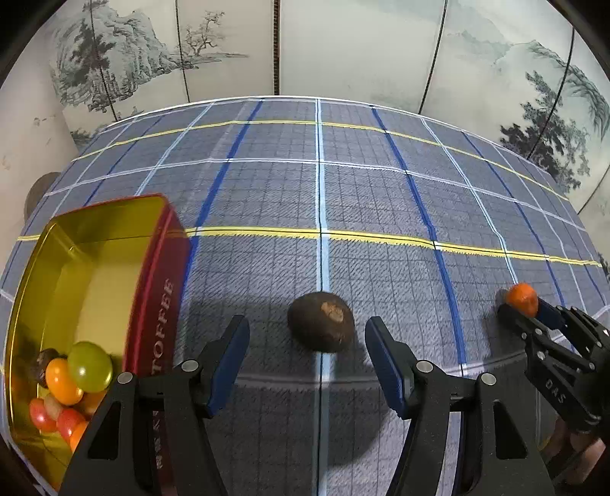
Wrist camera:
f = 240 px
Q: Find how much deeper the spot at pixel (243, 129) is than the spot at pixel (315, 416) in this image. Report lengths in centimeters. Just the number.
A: 17.3
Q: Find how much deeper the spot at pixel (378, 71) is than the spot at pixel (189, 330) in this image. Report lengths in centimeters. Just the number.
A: 39.9
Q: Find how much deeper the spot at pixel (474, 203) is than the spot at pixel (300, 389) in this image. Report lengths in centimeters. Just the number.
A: 10.5
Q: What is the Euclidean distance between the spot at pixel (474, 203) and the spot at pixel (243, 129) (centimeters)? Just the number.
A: 32.2
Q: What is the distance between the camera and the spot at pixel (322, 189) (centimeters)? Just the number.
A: 21.7
